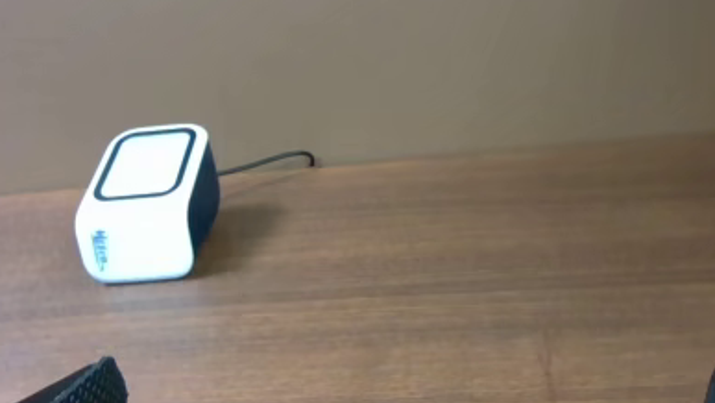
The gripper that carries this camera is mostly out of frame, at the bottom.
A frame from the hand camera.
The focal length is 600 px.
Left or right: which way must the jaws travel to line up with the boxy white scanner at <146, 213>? Left
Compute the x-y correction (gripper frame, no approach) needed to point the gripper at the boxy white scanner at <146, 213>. Left by 20.5 centimetres, down by 14.5 centimetres
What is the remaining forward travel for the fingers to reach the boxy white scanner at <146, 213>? 32.8 centimetres
